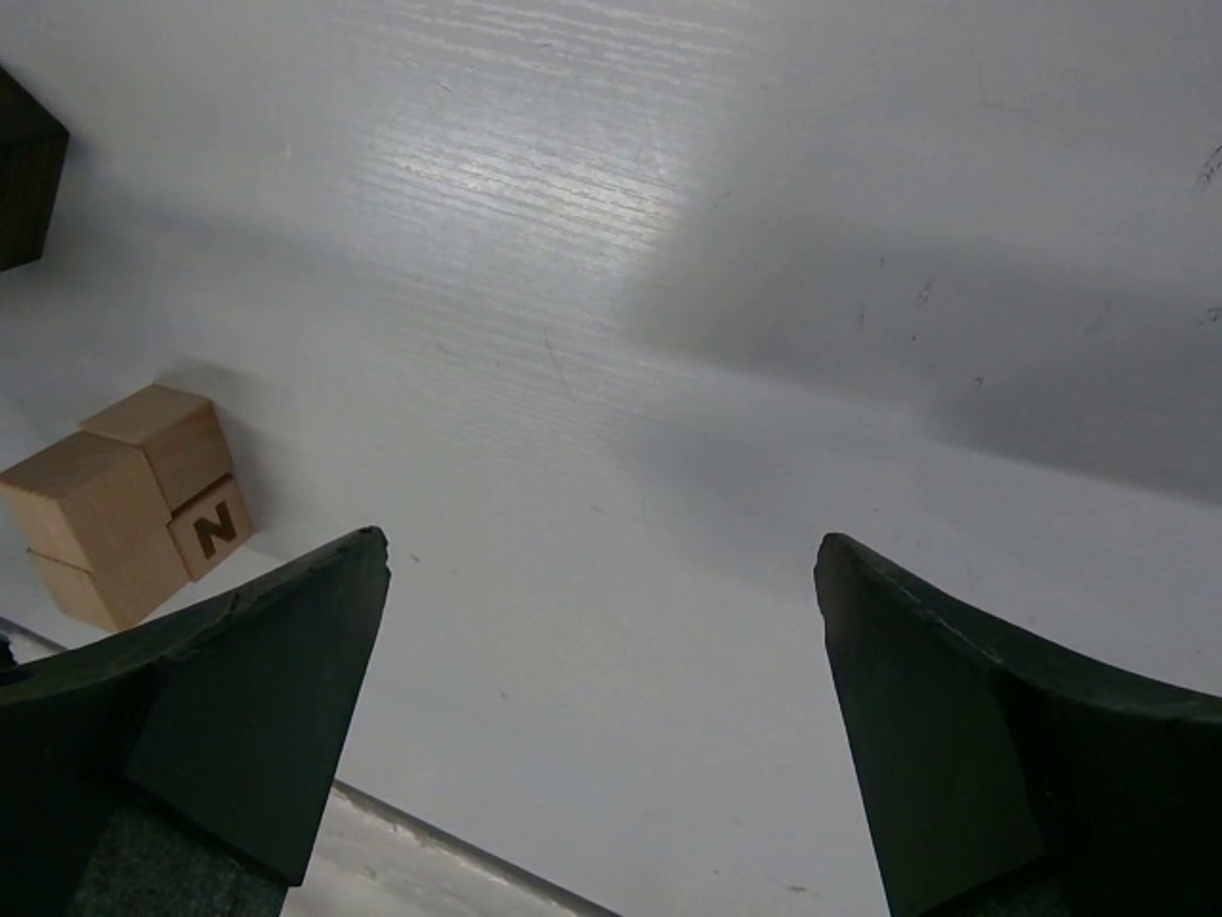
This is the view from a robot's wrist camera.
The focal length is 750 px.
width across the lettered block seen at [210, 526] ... 2.8 centimetres.
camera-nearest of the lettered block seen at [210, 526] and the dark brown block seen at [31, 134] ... The dark brown block.
